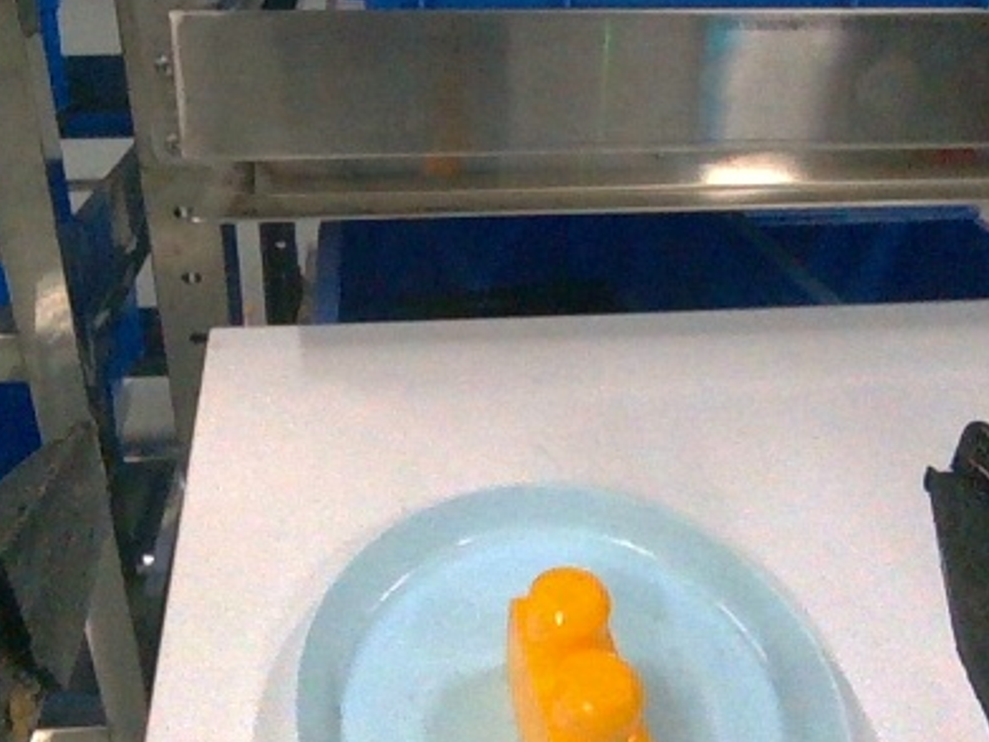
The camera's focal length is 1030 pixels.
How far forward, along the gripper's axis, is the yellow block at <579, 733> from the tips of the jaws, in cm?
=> 10.5
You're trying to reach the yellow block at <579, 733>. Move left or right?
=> right
